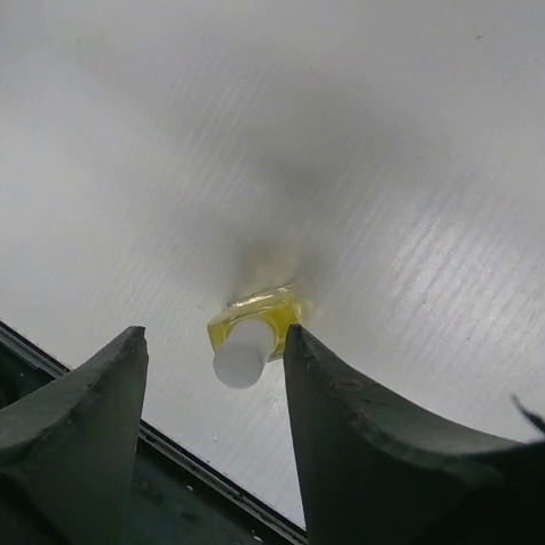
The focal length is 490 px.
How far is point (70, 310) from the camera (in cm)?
23.8
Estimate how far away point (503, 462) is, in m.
0.041
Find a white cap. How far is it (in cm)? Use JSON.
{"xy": [242, 357], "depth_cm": 15.0}
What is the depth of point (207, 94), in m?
0.207
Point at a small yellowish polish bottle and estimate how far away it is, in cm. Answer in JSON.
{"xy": [249, 328], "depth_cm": 16.6}
